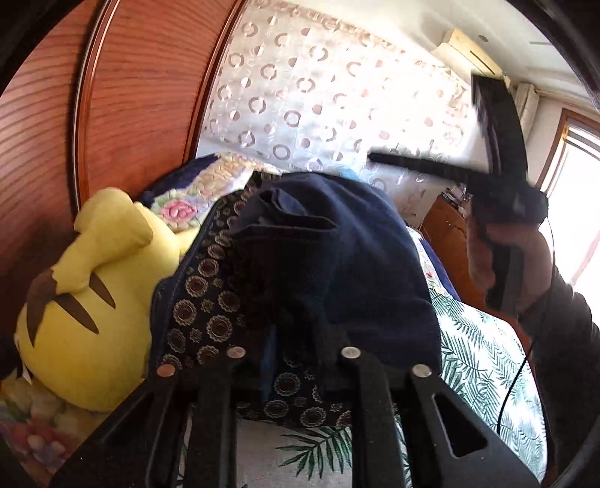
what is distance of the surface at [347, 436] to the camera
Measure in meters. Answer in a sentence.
The surface at [347, 436] is at a depth of 0.13 m.
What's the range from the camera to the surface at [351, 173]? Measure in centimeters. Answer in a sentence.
Looking through the camera, the surface at [351, 173] is about 187 cm away.
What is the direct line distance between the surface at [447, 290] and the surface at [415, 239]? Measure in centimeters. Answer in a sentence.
Measured in 3D, the distance from the surface at [447, 290] to the surface at [415, 239] is 45 cm.
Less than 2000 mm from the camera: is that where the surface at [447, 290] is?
Yes.
